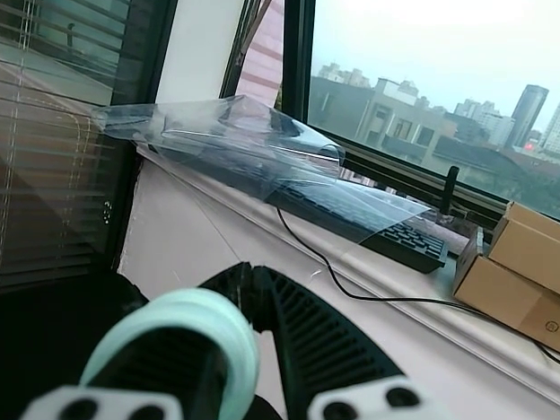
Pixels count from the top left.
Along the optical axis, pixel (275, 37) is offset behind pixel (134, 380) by 66.1 centimetres.
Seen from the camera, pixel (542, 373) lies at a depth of 38.1 centimetres.
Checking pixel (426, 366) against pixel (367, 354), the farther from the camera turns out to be pixel (426, 366).
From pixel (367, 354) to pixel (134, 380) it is 5.1 centimetres.
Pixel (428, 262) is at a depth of 48.7 centimetres.
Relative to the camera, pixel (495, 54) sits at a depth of 63.4 centimetres.
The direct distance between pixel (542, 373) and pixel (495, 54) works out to 47.5 centimetres.
